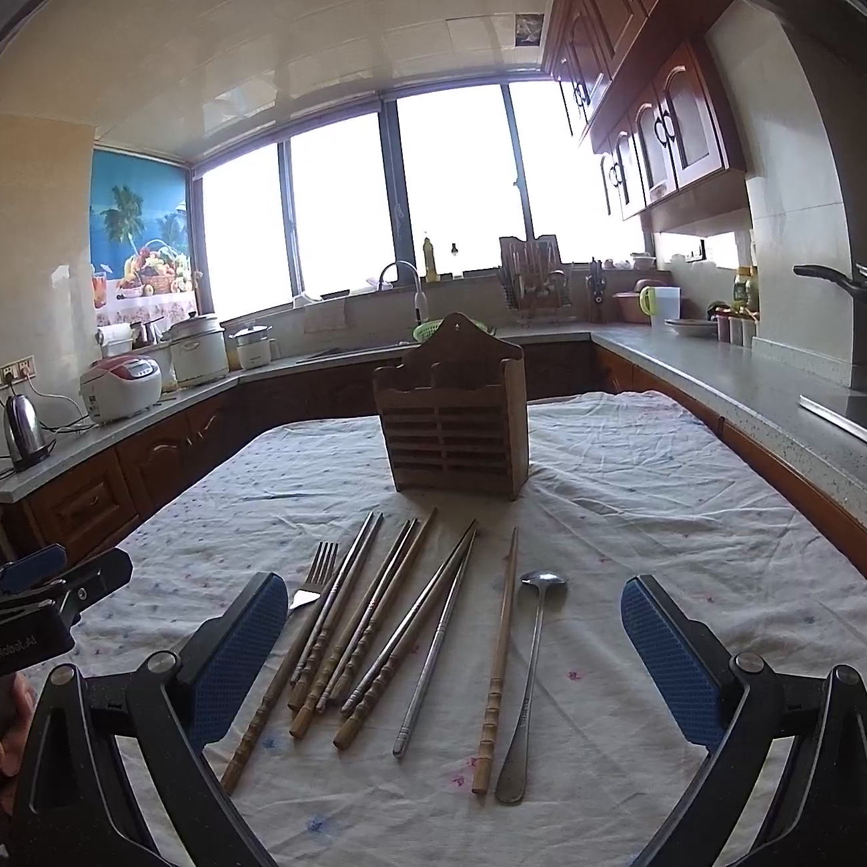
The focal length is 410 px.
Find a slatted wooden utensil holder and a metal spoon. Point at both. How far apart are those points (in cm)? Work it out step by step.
Slatted wooden utensil holder: pixel (451, 407), depth: about 37.9 cm
Metal spoon: pixel (515, 769), depth: about 14.3 cm
Gap in the image plane: about 18.7 cm
Depth gap = 37.9 - 14.3 = 23.6 cm
Distance = sqrt(gap in the image plane^2 + depth gap^2) = sqrt(18.7^2 + 23.6^2) = 30.1 cm
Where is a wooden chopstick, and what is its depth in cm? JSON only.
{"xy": [489, 733], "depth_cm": 16.2}
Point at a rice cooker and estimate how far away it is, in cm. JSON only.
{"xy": [196, 341], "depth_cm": 139.0}
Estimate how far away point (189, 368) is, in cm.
142.0
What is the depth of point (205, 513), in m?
0.44
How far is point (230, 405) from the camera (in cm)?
144.0
